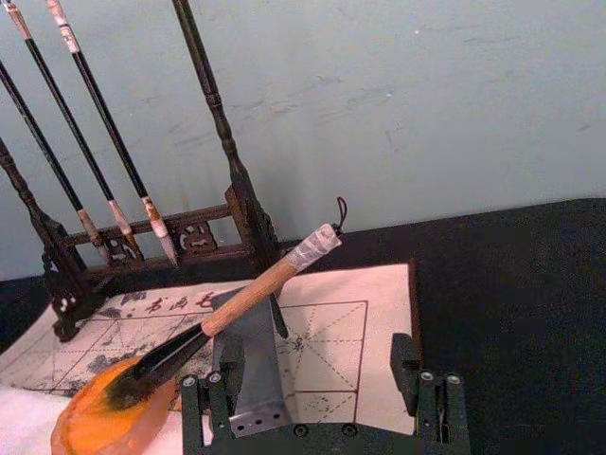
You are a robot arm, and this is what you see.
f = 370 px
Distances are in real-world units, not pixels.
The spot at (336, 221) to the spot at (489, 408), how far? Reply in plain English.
The 3D distance between the spot at (336, 221) and the spot at (489, 408) comes to 28.8 cm.
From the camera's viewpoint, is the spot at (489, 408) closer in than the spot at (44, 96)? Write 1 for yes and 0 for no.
1
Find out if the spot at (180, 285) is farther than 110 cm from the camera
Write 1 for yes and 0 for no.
0
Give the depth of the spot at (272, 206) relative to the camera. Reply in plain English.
Relative to the camera, the spot at (272, 206) sits at a depth of 49.4 cm.
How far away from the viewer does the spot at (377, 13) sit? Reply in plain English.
From the viewpoint of this photo, the spot at (377, 13) is 36.4 cm away.
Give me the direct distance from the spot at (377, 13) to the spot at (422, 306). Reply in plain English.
distance from the spot at (377, 13) to the spot at (422, 306) is roughly 28.4 cm
